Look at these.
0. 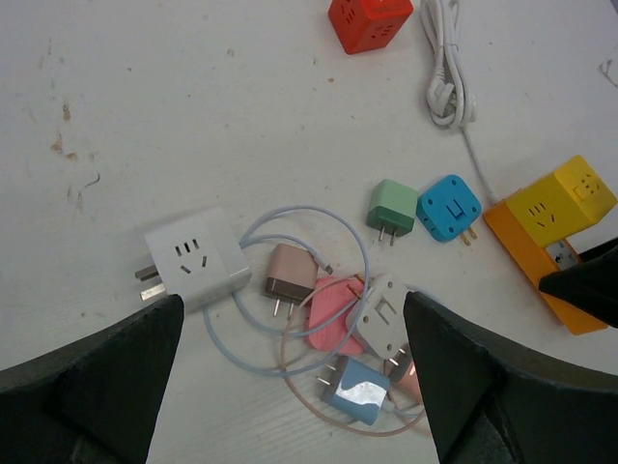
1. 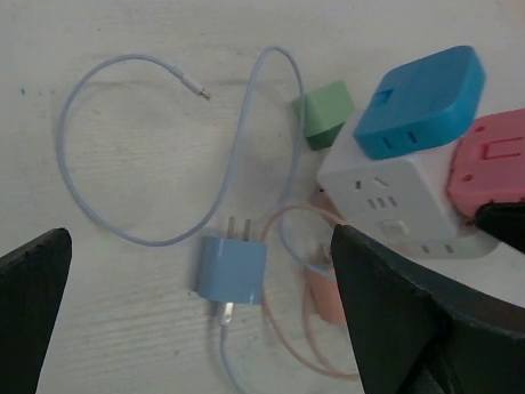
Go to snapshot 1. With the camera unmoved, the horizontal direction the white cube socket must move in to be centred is left.
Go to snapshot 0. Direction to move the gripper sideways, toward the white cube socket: left.
